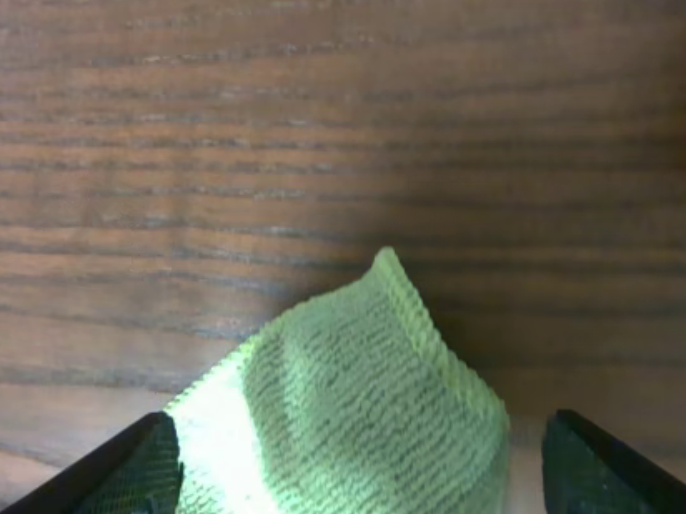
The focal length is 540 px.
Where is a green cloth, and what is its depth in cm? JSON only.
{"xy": [342, 421], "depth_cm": 10.7}
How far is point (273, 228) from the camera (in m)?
0.12
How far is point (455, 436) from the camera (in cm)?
10.5
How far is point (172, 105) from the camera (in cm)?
12.6
